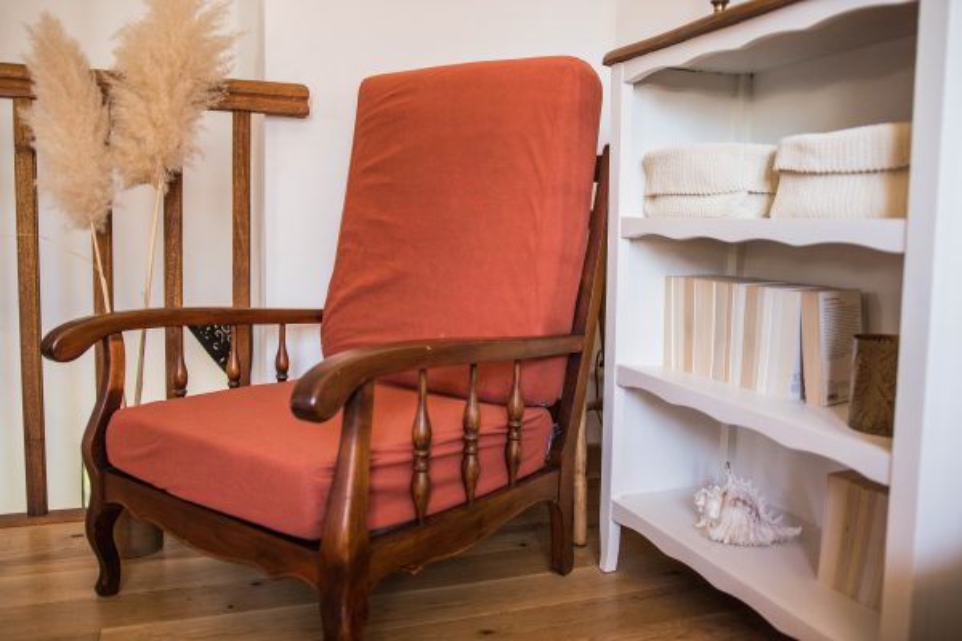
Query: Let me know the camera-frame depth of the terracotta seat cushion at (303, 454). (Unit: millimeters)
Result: About 1837mm.
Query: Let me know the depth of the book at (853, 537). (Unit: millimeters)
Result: About 1966mm.
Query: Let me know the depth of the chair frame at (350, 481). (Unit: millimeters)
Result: About 1780mm.
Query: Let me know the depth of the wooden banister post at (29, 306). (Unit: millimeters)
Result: About 2522mm.
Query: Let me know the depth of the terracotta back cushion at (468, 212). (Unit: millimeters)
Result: About 2277mm.
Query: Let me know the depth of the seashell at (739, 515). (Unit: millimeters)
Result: About 2136mm.
